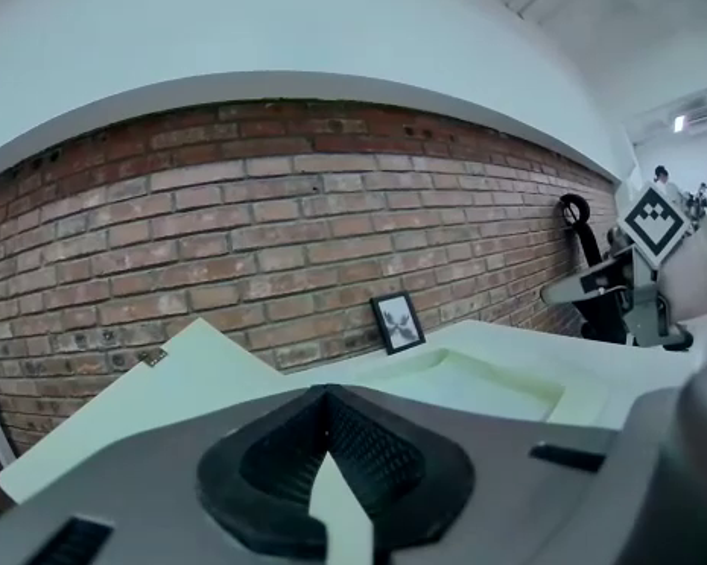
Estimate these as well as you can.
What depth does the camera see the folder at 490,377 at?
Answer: approximately 0.364 m
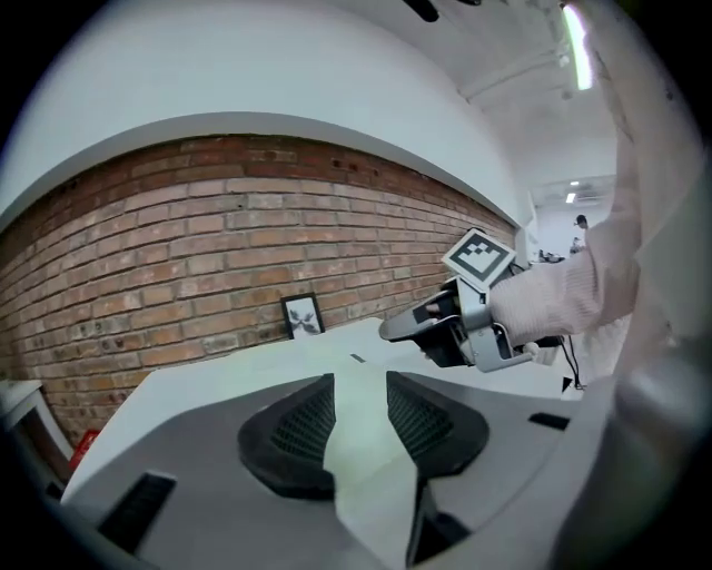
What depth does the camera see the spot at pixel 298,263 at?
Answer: approximately 0.522 m
